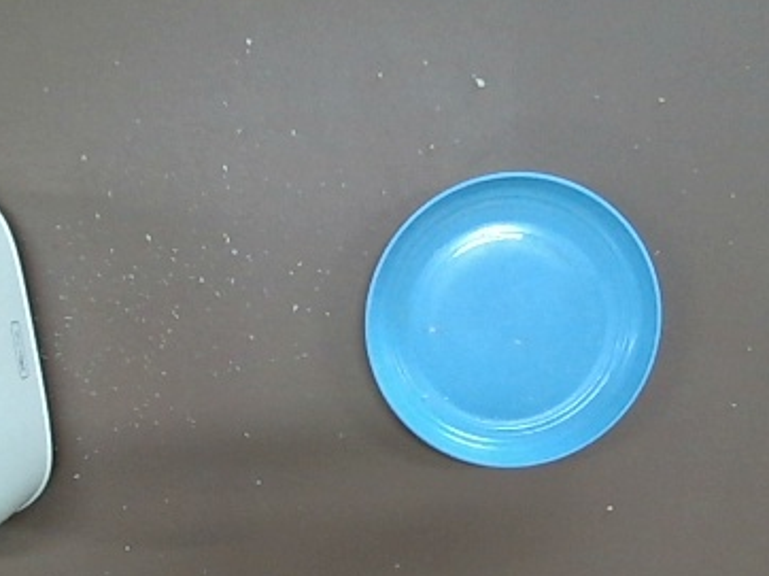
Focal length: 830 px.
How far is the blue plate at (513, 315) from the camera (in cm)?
55.8
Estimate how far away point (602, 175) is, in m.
0.557
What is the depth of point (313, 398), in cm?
58.3
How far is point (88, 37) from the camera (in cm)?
53.9
